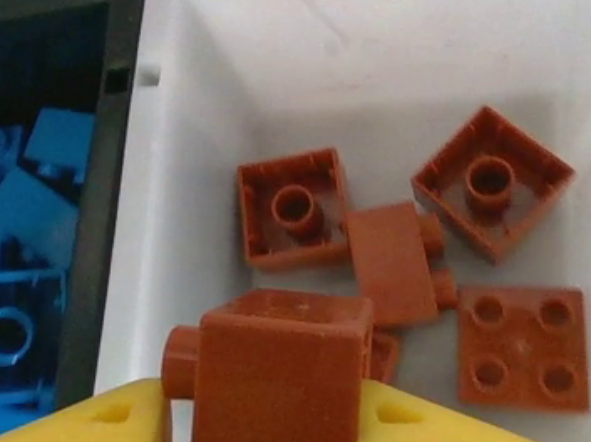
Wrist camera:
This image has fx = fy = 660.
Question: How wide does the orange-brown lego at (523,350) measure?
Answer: It measures about 3.1 cm.

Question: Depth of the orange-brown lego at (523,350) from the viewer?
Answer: The depth is 16.9 cm.

